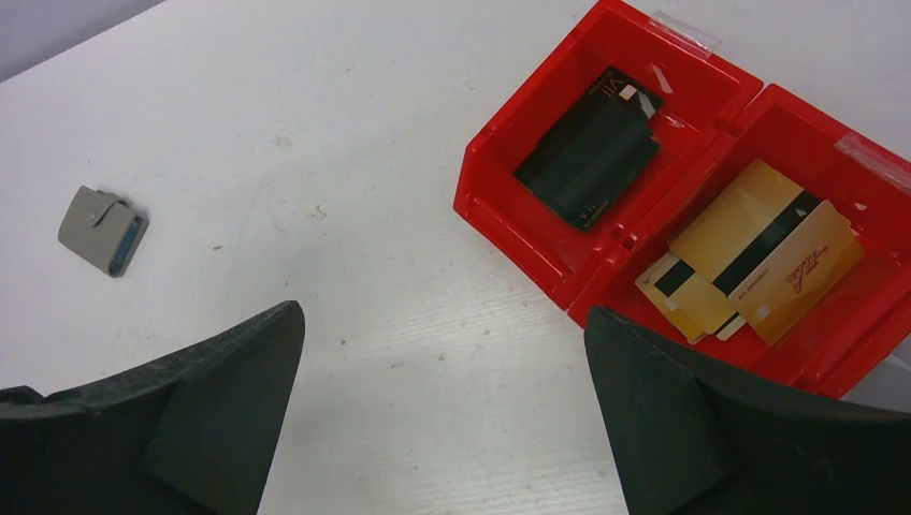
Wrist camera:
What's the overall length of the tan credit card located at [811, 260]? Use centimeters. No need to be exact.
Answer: 9 cm.
